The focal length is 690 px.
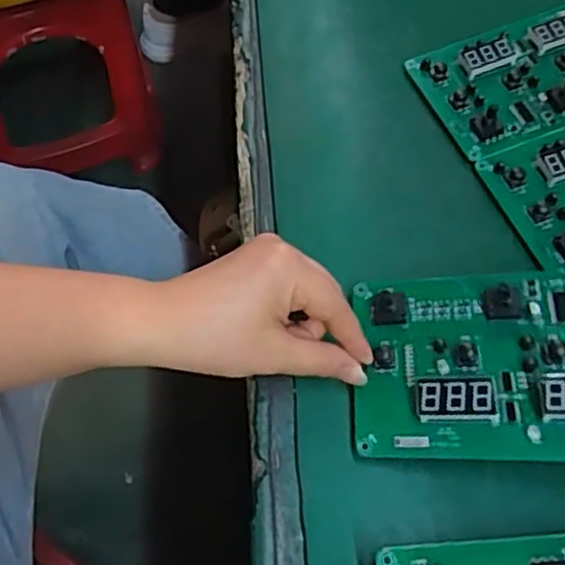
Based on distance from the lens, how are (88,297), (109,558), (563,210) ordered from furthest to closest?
(109,558)
(563,210)
(88,297)

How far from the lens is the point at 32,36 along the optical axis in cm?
93.3

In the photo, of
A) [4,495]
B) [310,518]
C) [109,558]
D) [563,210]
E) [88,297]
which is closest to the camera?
[88,297]

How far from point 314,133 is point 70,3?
1.921 ft

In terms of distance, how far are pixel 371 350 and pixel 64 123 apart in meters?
1.208

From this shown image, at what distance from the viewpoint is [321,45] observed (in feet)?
1.766

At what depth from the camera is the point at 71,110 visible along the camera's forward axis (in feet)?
4.632

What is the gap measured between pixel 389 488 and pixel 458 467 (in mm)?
41

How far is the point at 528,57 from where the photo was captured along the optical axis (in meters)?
0.528

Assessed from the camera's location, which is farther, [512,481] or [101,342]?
[512,481]

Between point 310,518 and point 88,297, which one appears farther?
point 310,518

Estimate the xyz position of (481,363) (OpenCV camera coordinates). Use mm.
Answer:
(106, 42, 398)

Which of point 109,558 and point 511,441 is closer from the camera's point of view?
point 511,441

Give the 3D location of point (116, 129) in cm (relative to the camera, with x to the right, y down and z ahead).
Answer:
(-28.7, -26.3, 114.8)

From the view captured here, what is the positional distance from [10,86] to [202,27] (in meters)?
0.507

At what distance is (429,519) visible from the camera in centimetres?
39.8

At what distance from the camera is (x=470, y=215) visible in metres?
0.484

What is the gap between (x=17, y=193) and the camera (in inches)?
23.96

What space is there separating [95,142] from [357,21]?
2.314 feet

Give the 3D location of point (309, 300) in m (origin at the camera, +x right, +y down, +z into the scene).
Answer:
(0.013, 0.008, 0.365)

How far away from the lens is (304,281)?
36.1cm

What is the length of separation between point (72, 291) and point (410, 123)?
28.9 centimetres

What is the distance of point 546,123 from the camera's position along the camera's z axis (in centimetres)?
50.8
